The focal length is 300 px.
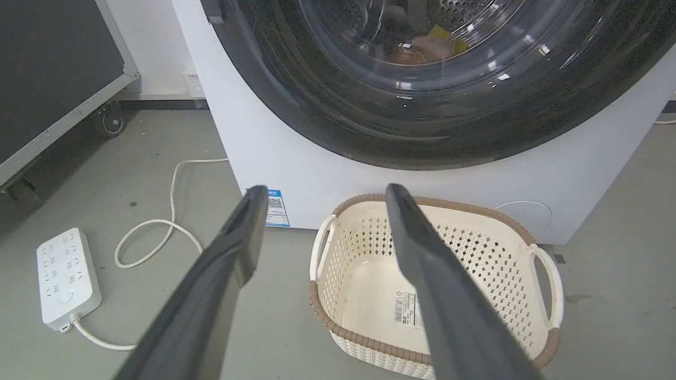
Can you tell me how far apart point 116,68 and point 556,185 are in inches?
49.51

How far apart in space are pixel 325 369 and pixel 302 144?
35.1 cm

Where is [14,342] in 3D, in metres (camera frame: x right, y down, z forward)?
(-0.611, 0.290, 0.520)

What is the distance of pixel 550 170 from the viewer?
440 mm

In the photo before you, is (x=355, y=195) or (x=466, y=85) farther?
(x=355, y=195)

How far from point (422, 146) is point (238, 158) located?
0.305 m

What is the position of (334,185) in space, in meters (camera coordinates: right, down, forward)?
(-0.006, -0.007, 0.523)

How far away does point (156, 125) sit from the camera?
105.8 centimetres

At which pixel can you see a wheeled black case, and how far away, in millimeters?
(24, 67), 669 millimeters

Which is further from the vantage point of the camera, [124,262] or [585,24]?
[124,262]

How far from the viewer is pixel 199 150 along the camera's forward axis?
0.918 meters

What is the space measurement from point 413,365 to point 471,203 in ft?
0.896

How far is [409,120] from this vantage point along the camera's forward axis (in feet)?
1.246

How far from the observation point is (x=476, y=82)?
1.230 feet

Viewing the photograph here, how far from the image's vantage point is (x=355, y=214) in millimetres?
517

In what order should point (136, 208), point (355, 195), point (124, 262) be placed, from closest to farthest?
1. point (355, 195)
2. point (124, 262)
3. point (136, 208)

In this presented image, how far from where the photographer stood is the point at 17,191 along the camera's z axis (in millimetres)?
727

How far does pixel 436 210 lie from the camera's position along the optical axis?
0.498m
